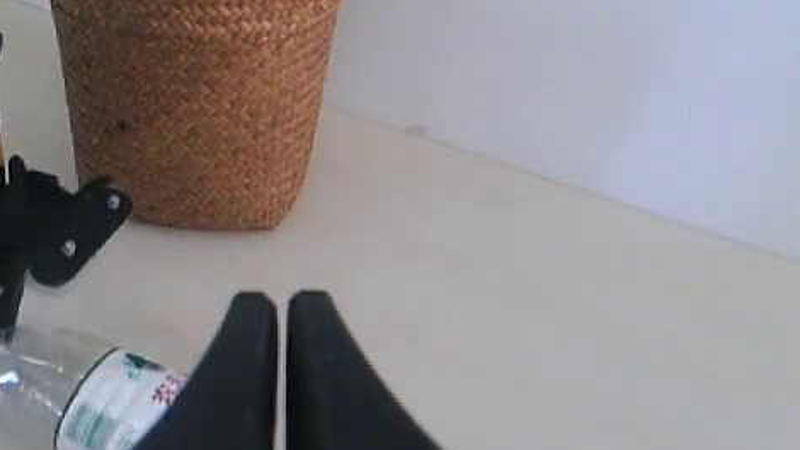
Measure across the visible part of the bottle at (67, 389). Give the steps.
Actual span: about 6.6 cm
Opposite edges: (45, 440), (92, 336)
Span in the image = sqrt((92 - 45)^2 + (440 - 336)^2) = 114 px
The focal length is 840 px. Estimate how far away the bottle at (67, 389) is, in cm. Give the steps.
Distance from the camera = focal length * actual span / span in the image = 840 * 6.6 / 114 = 48.6 cm
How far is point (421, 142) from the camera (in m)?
0.782
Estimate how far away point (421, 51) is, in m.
0.738
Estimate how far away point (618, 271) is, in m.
0.652
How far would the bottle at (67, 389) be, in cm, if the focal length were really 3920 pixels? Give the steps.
Distance from the camera = focal length * actual span / span in the image = 3920 * 6.6 / 114 = 226.9 cm
